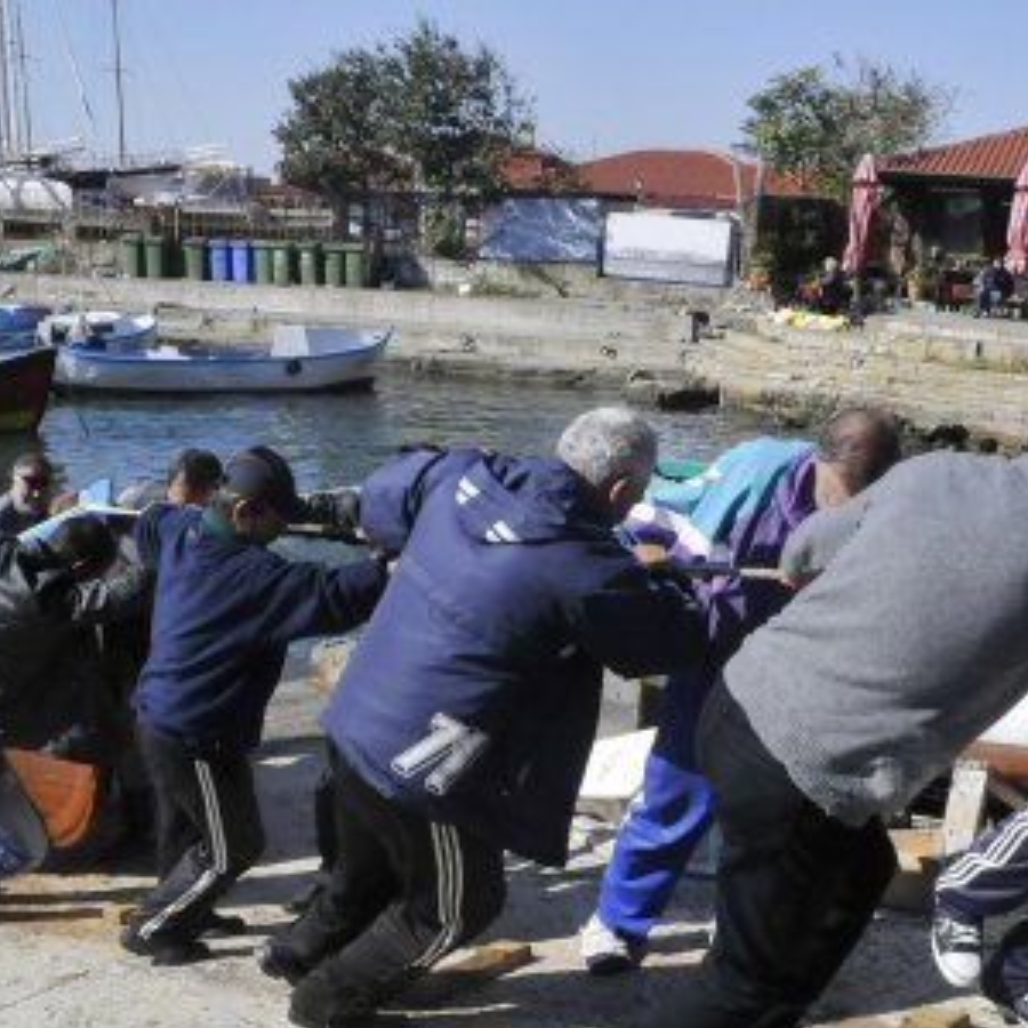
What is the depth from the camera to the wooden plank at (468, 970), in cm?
442.6
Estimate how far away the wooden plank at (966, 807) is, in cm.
508.2
